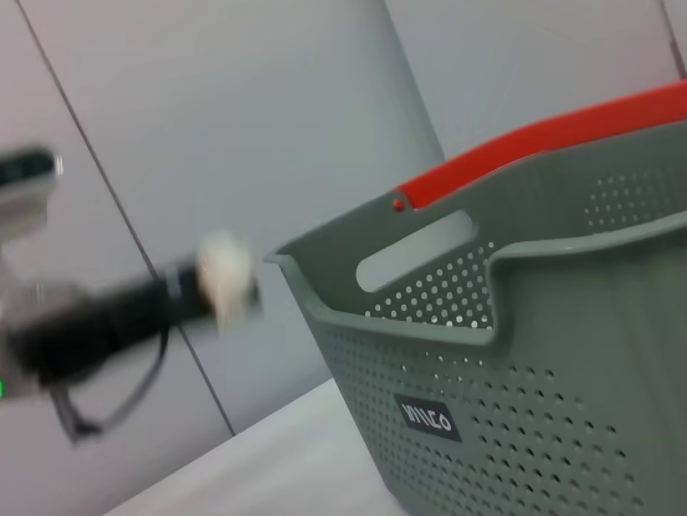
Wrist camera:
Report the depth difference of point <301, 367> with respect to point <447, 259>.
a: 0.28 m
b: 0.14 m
a: 0.28 m
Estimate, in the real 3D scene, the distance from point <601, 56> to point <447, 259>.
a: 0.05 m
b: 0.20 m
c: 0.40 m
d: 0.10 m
b: 0.20 m
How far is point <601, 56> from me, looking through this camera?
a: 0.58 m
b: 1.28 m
a: 0.58 m
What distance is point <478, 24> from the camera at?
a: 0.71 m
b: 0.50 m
a: 0.71 m
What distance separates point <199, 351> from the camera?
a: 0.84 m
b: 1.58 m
a: 0.84 m
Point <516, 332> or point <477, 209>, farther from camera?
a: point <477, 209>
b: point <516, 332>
a: point <477, 209>
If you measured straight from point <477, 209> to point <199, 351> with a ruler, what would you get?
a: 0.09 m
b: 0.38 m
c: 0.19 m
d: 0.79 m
b: 0.38 m
